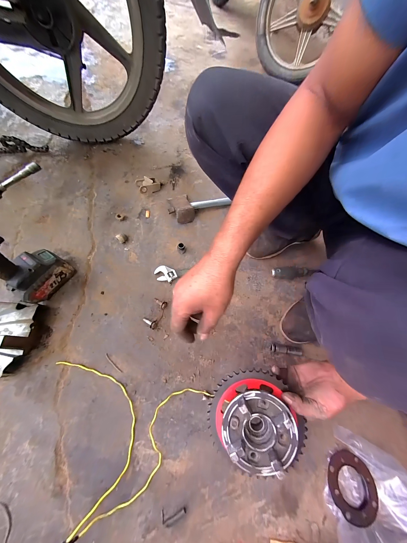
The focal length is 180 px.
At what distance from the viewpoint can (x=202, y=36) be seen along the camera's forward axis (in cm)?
132.2

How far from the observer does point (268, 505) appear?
356 millimetres

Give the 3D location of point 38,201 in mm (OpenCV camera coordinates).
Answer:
(-563, -239, 620)

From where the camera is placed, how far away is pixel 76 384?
41.5 cm

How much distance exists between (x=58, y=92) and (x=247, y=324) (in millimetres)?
1357

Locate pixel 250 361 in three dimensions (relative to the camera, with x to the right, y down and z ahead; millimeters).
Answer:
(117, 226, 457)

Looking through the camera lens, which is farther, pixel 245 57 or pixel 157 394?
pixel 245 57

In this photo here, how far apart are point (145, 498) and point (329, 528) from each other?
0.357 meters

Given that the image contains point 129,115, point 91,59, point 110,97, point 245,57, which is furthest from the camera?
point 245,57

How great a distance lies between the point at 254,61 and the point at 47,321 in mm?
2042

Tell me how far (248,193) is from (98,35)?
28.90 inches

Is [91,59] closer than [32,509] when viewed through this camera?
No

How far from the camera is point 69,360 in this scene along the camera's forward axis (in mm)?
432

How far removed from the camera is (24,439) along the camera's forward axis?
0.375m

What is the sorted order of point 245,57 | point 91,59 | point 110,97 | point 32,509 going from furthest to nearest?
point 245,57 > point 91,59 > point 110,97 > point 32,509

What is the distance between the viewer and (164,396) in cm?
41.5

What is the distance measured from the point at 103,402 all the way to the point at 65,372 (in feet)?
0.383

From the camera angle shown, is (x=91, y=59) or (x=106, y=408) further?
(x=91, y=59)

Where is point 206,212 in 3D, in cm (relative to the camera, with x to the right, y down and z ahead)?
(1.2, -20.6, 63.3)

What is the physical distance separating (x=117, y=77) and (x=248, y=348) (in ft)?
4.680

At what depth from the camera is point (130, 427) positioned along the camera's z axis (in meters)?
0.389

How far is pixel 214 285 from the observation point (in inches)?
9.27

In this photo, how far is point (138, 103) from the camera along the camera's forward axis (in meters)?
0.643
